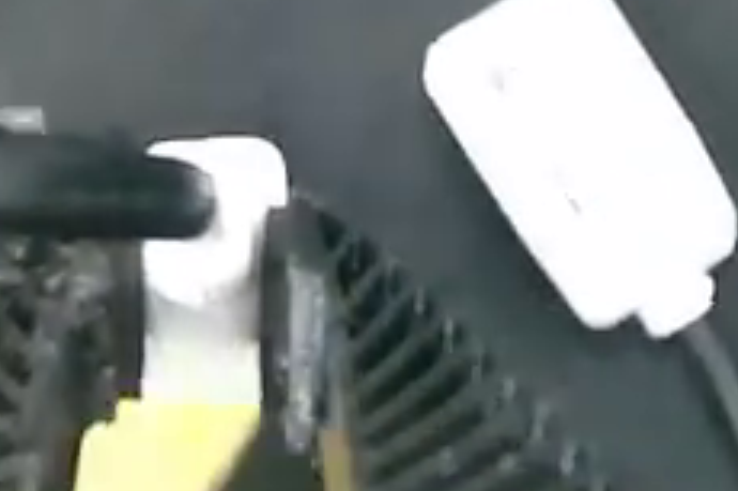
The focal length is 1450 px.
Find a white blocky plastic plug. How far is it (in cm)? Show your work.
Pixel: (572, 126)
Edges: (494, 6), (695, 319)
Size in pixels = √((695 − 494)² + (319 − 6)²) = 372 px
Real size ≈ 5.8 cm
Depth = focal length × real size / size in pixels = 1450 × 5.8 / 372 = 22.6 cm
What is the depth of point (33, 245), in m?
0.121
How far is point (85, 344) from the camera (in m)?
0.117
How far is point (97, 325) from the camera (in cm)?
12.0
